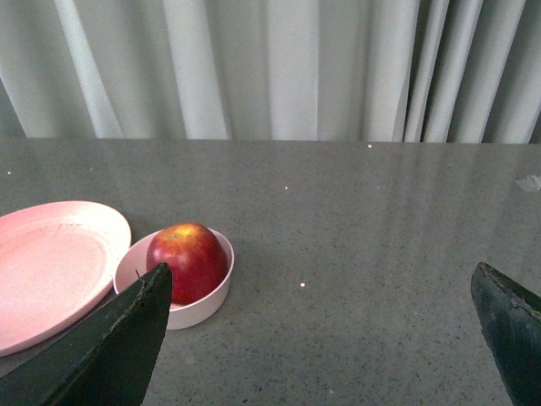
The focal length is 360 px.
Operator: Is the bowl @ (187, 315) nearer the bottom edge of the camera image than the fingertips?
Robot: Yes
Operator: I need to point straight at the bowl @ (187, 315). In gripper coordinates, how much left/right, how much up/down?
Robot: 10.7 centimetres left and 20.3 centimetres down
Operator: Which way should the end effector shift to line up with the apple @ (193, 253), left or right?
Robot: Left
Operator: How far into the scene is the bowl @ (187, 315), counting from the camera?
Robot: 34.2 centimetres
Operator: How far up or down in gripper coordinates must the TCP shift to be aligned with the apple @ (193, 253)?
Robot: 15.2 centimetres down
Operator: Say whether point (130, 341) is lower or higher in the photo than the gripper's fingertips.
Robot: Lower
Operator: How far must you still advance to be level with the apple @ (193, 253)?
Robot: 19.1 centimetres
